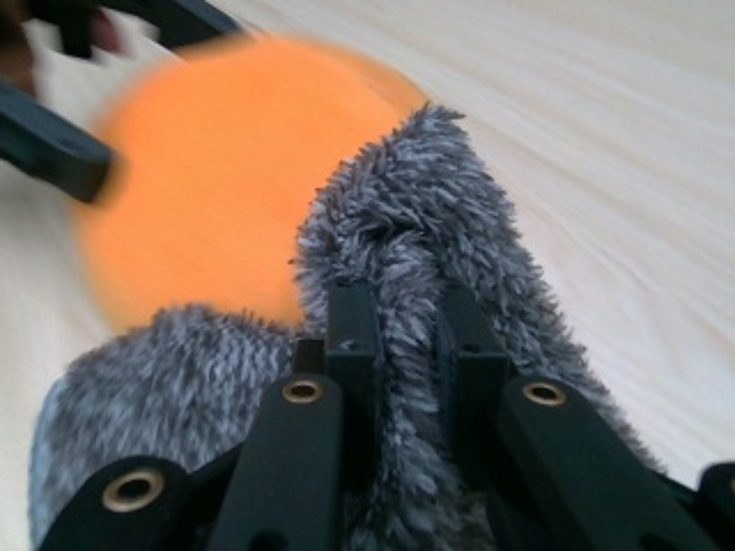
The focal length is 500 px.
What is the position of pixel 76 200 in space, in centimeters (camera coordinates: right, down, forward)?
(-8.5, -2.2, 14.2)

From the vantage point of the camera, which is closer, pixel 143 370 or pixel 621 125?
pixel 143 370

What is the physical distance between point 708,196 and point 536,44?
0.484 feet

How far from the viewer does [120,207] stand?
13.9 centimetres

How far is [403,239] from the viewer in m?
0.105

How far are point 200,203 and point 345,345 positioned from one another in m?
0.066

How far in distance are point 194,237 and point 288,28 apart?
294 millimetres

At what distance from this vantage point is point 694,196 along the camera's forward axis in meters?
0.216

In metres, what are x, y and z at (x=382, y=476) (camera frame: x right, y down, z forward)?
(0.002, 0.032, 0.079)

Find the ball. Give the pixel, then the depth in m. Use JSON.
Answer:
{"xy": [203, 182], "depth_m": 0.123}

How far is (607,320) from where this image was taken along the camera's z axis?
0.182 meters

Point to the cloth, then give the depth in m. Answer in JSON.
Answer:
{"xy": [409, 230], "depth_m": 0.108}

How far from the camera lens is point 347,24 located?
355 millimetres

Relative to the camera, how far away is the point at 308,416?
6.4cm

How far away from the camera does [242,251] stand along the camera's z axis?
118 millimetres

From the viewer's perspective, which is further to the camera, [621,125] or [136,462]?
[621,125]

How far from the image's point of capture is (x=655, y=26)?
0.306 m

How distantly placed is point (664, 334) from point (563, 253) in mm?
46

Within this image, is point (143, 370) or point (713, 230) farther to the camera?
point (713, 230)
